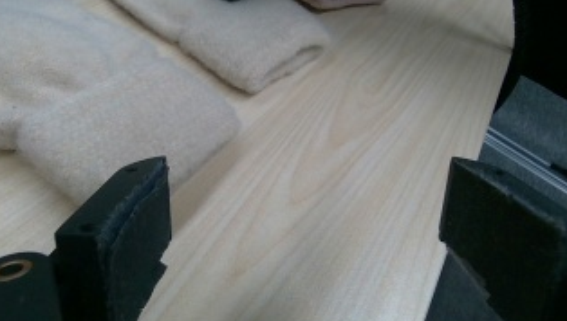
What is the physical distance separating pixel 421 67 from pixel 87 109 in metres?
0.20

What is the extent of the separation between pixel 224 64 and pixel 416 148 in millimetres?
109

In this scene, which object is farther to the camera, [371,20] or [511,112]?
[511,112]

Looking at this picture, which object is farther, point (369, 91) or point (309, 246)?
point (369, 91)

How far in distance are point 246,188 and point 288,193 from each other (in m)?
0.02

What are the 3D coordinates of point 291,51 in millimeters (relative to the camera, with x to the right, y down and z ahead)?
(4, -60, 215)

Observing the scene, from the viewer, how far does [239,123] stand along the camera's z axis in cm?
17.2

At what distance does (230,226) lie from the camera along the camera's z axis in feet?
0.51

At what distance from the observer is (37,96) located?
0.14 metres

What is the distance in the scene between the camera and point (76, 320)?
6.6 cm

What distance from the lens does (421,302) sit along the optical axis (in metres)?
0.16

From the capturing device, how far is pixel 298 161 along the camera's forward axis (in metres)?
0.18

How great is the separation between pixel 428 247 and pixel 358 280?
39 mm

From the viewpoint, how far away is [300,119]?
0.20 m

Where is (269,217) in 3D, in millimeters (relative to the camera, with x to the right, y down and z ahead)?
(-6, 23, 161)

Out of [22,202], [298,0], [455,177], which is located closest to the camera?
[455,177]

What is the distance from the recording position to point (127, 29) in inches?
7.39

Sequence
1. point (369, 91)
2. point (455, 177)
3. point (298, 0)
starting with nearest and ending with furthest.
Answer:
1. point (455, 177)
2. point (369, 91)
3. point (298, 0)

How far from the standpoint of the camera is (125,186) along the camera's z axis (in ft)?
0.26

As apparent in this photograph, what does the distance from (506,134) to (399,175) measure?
1.31 m

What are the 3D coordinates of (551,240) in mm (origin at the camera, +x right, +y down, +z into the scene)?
(46, 14, 69)

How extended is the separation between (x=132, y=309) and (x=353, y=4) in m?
0.26

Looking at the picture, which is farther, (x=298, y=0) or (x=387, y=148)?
(x=298, y=0)
